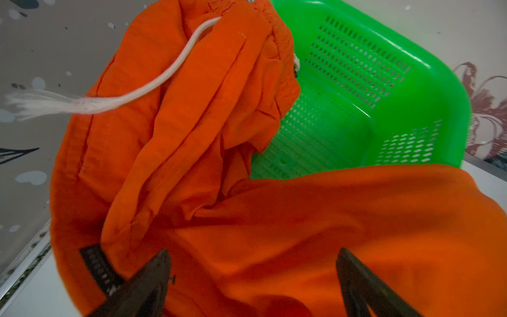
> After the wrist spins the camera 180 degrees about its viewing axis, where does the white drawstring at (153, 85) appear, right or left?
Right.
> Scanning the camera image from right to left, does the white drawstring at (153, 85) show up earlier than the gripper?
No.
